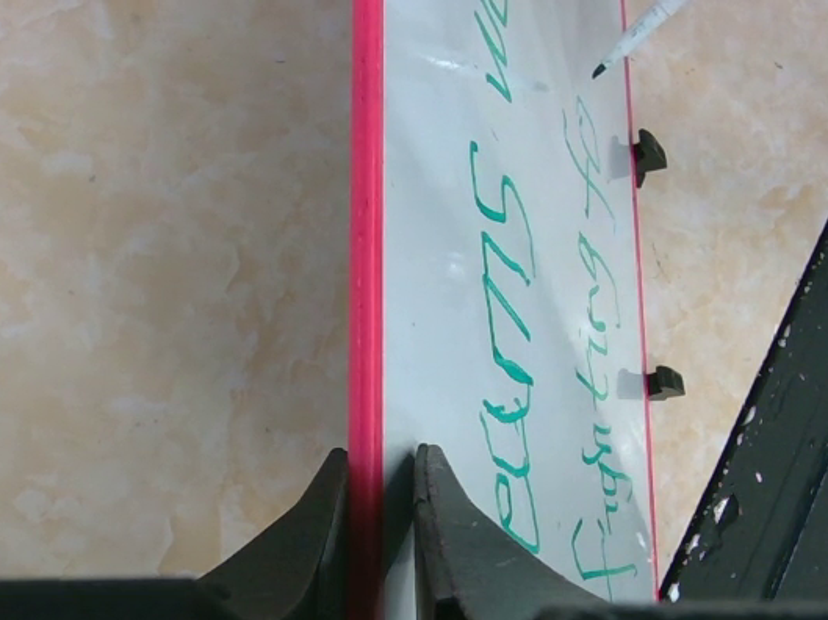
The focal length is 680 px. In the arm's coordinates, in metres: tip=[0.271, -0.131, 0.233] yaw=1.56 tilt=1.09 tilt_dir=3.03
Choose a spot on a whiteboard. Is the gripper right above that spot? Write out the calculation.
Whiteboard: pixel (514, 343)
Going straight down, the gripper lands at: (385, 463)
Gap right in the image ≈ 0.048 m
Gap up in the image ≈ 0.041 m
Image right, in the arm's axes = (cos(yaw), sin(yaw)) = (cos(1.56), sin(1.56)) = (0.011, 1.000)
Image up, in the arm's axes = (-sin(yaw), cos(yaw)) = (-1.000, 0.011)
Move = gap right × image right + gap up × image up = 0.048 × (0.011, 1.000) + 0.041 × (-1.000, 0.011) = (-0.040, 0.048) m
New position = tip + move = (0.271, -0.131) + (-0.040, 0.048) = (0.231, -0.083) m
Distance to move = √((-0.040)² + 0.048²) = 0.062 m
Lined up (within 0.02 m)? 0.062 ≥ 0.02, so no
